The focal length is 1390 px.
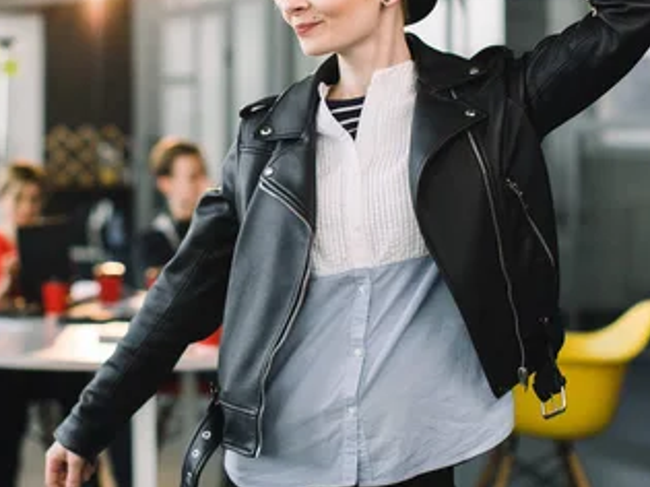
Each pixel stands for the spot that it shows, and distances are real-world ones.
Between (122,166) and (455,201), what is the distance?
10.0 meters

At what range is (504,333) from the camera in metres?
1.67

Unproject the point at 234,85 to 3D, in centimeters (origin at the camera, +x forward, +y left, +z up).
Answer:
(886, 58, 101)

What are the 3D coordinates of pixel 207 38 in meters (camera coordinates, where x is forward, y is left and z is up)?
(8.99, 0.76, 1.34)

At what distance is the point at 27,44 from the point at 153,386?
10974 millimetres

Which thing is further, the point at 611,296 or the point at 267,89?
the point at 267,89

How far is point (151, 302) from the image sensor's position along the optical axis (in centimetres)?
181

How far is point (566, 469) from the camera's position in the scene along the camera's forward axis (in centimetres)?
435

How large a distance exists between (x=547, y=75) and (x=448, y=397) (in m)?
0.41

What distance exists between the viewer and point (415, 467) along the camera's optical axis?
5.57ft

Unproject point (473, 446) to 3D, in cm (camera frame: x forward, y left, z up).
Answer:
(172, -18, -25)

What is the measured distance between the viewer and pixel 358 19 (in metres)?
1.65

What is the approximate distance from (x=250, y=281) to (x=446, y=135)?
300mm

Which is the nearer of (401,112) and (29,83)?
(401,112)

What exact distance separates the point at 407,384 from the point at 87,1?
10.2 metres

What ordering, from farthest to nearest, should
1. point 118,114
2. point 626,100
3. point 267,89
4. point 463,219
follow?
point 118,114, point 267,89, point 626,100, point 463,219

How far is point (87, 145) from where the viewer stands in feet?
38.5

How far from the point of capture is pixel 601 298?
6698mm

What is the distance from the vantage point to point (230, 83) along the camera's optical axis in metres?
8.90

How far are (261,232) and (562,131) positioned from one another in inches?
199

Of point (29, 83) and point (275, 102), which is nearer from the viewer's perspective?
point (275, 102)

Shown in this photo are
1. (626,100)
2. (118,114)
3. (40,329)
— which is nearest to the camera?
(40,329)

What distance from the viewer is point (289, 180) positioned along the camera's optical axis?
1.69 metres
